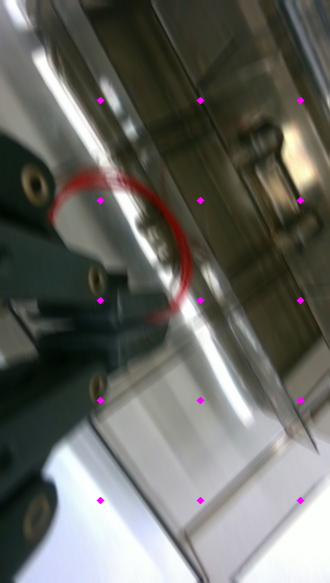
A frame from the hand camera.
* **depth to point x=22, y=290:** 2.0 inches
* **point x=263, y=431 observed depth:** 7.2 inches
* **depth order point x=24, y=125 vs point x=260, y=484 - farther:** point x=260, y=484
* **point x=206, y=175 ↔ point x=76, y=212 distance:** 3.0 inches
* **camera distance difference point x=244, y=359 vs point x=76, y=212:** 0.9 inches
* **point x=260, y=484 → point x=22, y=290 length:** 7.7 inches
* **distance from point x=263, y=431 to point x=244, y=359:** 2.2 inches
